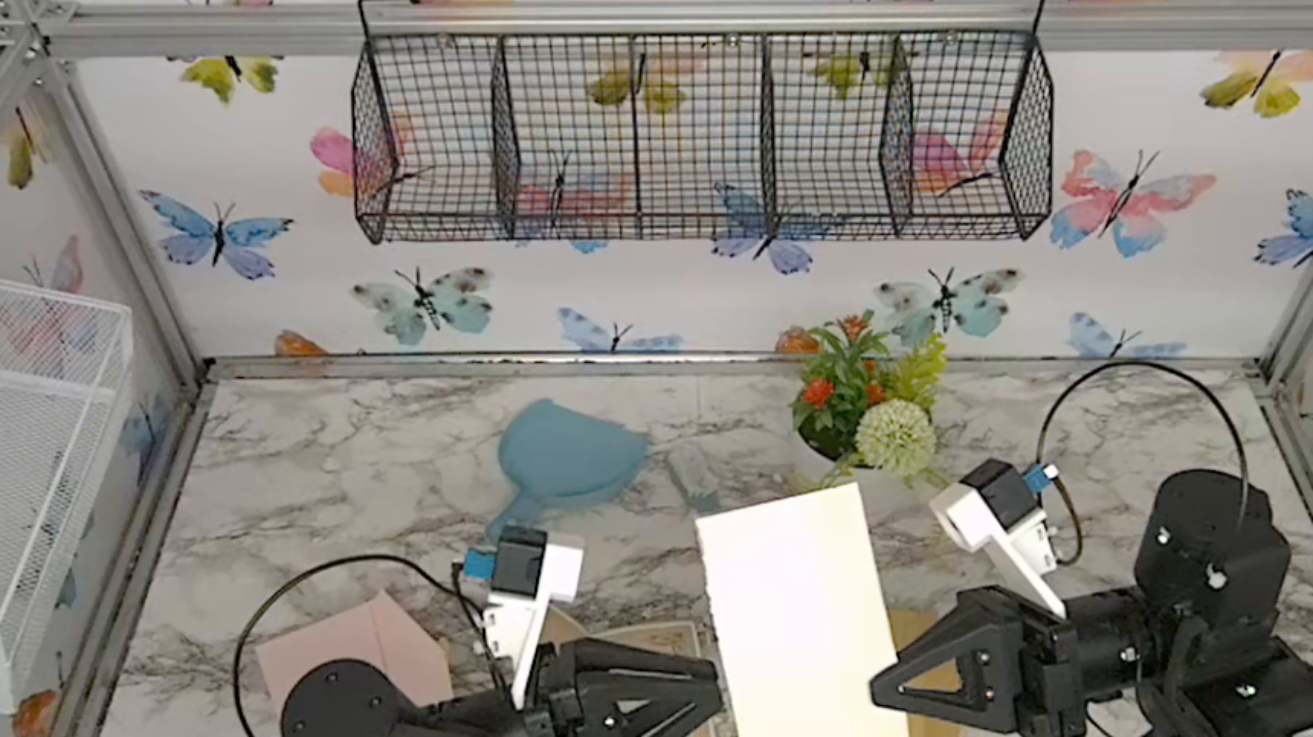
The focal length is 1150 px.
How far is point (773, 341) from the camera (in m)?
1.267
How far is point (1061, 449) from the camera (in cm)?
116.9
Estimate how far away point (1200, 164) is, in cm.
107.7
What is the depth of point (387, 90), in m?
0.976
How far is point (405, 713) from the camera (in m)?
0.576
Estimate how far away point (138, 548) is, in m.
1.143
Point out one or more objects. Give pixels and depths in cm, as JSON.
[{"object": "teal plastic dustpan", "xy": [553, 450], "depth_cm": 116.6}]
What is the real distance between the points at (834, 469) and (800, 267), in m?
0.301
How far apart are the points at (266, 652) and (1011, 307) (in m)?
0.819
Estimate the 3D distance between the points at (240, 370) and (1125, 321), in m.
0.967
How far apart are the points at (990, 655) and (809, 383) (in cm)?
42.5
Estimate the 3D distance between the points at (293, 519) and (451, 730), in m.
0.563
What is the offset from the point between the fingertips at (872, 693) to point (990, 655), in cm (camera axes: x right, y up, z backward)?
6.4, 2.3, 0.7
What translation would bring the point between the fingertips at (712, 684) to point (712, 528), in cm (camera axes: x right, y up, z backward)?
0.0, 8.7, 0.0
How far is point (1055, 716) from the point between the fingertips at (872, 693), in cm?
9.8
